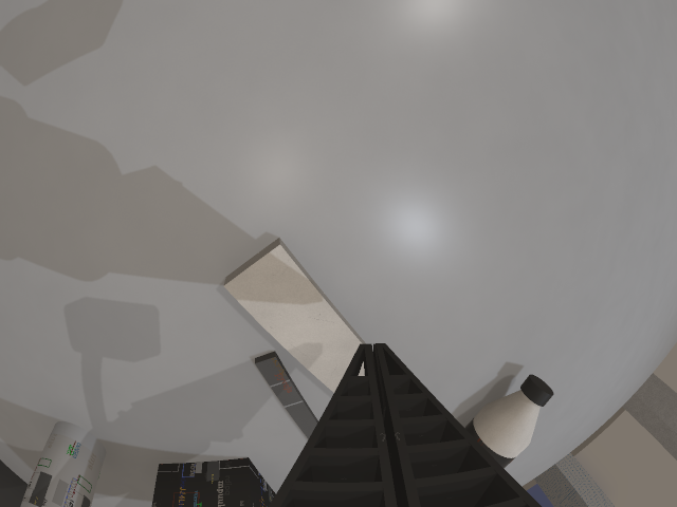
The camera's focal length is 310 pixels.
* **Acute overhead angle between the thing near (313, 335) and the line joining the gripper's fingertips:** 57°
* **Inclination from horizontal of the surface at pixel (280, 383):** 0°
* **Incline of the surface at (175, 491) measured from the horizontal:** 90°
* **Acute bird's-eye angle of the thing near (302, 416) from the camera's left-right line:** 73°
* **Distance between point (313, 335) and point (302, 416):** 0.074 meters
